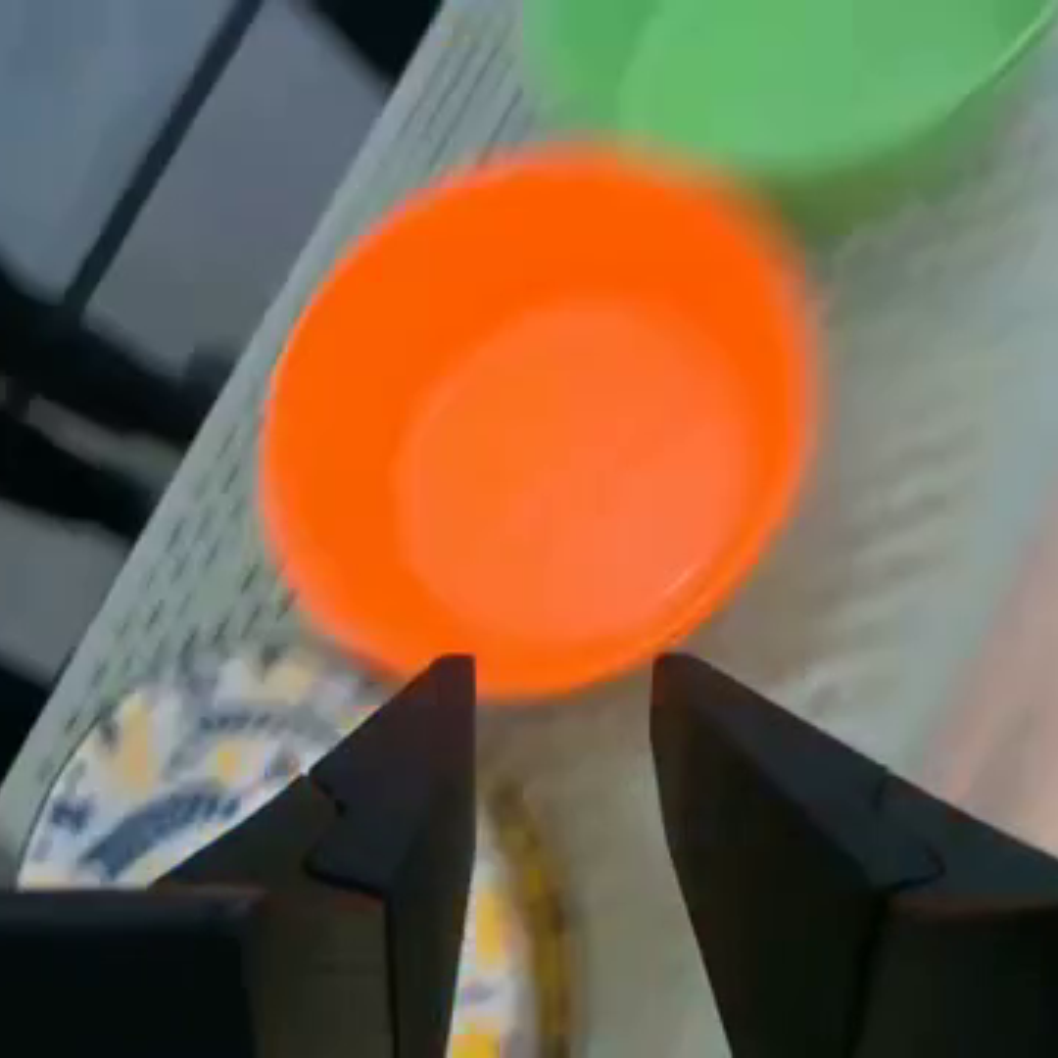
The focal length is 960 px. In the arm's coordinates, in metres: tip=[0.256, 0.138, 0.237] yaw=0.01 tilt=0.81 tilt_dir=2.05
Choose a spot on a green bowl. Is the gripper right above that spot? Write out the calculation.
Green bowl: at (833, 98)
Spot straight below the gripper: (755, 791)
Offset right in the image ≈ 0.038 m
Offset up in the image ≈ 0.161 m
Image right, in the arm's axes = (cos(yaw), sin(yaw)) = (cos(0.01), sin(0.01)) = (1.000, 0.010)
Image up, in the arm's axes = (-sin(yaw), cos(yaw)) = (-0.010, 1.000)
Move = offset right × image right + offset up × image up = 0.038 × (1.000, 0.010) + 0.161 × (-0.010, 1.000) = (0.036, 0.161) m
Target = tip + move = (0.256, 0.138) + (0.036, 0.161) = (0.292, 0.299) m
Distance to move = √(0.036² + 0.161²) = 0.165 m
Lined up (within 0.02 m)? 0.165 ≥ 0.02, so no
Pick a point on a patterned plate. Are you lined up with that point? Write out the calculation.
Patterned plate: at (204, 745)
Spot straight below the gripper: (755, 791)
Offset right in the image ≈ -0.109 m
Offset up in the image ≈ 0.009 m
Image right, in the arm's axes = (cos(yaw), sin(yaw)) = (cos(0.01), sin(0.01)) = (1.000, 0.010)
Image up, in the arm's axes = (-sin(yaw), cos(yaw)) = (-0.010, 1.000)
Move = offset right × image right + offset up × image up = -0.109 × (1.000, 0.010) + 0.009 × (-0.010, 1.000) = (-0.109, 0.008) m
Target = tip + move = (0.256, 0.138) + (-0.109, 0.008) = (0.147, 0.146) m
Distance to move = √((-0.109)² + 0.008²) = 0.109 m
Lined up (within 0.02 m)? 0.109 ≥ 0.02, so no
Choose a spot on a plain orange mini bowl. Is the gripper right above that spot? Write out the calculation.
Plain orange mini bowl: at (539, 445)
Spot straight below the gripper: (755, 791)
Offset right in the image ≈ -0.039 m
Offset up in the image ≈ 0.080 m
Image right, in the arm's axes = (cos(yaw), sin(yaw)) = (cos(0.01), sin(0.01)) = (1.000, 0.010)
Image up, in the arm's axes = (-sin(yaw), cos(yaw)) = (-0.010, 1.000)
Move = offset right × image right + offset up × image up = -0.039 × (1.000, 0.010) + 0.080 × (-0.010, 1.000) = (-0.040, 0.080) m
Target = tip + move = (0.256, 0.138) + (-0.040, 0.080) = (0.216, 0.218) m
Distance to move = √((-0.040)² + 0.080²) = 0.089 m
Lined up (within 0.02 m)? 0.089 ≥ 0.02, so no
